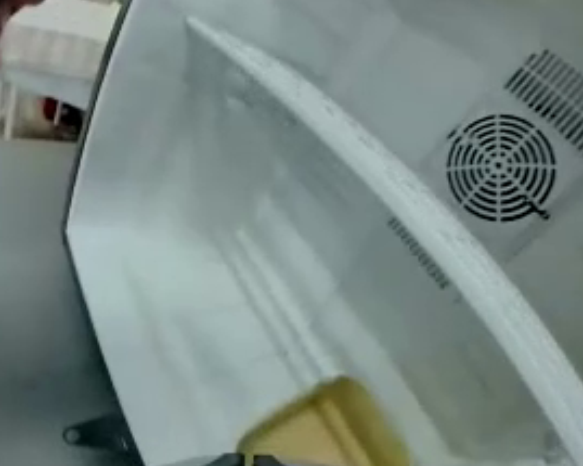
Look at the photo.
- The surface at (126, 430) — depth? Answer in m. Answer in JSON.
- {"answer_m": 0.192}
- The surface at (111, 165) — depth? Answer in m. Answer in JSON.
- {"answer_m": 0.260}
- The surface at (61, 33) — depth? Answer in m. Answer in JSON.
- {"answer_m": 0.847}
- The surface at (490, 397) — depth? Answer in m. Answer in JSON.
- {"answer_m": 0.224}
